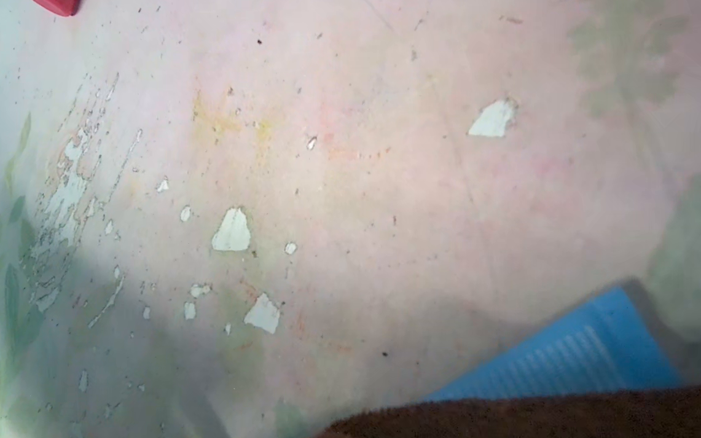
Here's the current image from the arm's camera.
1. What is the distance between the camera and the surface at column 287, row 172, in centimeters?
16
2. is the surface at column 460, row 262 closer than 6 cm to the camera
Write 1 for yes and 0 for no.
0
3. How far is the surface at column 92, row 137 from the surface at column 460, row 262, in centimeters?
23
